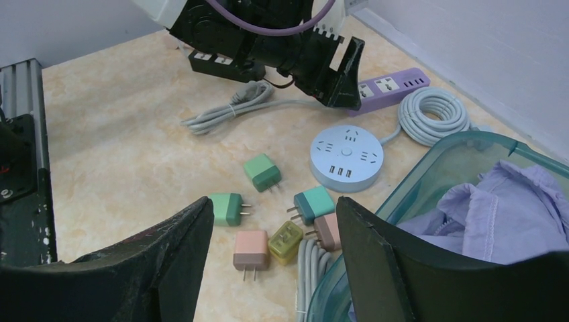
<question>Suppose the purple power strip is pushed on its left side, camera view. Does it slide toward the green plug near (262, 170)? Answer in JSON.</question>
<answer>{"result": "no"}</answer>
<question>Counting pixel rows from the top of the image, which of the purple power strip or the green plug has the higher row index? Answer in JSON.</question>
<answer>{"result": "the green plug"}</answer>
<question>If the purple power strip slid steadily rightward across the picture while the green plug stayed put, would their side-to-side gap shrink at first? Answer in JSON.</question>
<answer>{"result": "no"}</answer>
<question>In the camera image, does the free white socket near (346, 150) fail to be on the gripper's right? Answer in JSON.</question>
<answer>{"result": "no"}</answer>
<question>Suppose the gripper grabbed at its current spot and missed the free white socket; from the camera's view, was the miss to the left or right of the free white socket? Answer in JSON.</question>
<answer>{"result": "left"}</answer>
<question>Scanning the photo from top to bottom, do you reach the purple power strip before the green plug? Answer in JSON.</question>
<answer>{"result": "yes"}</answer>
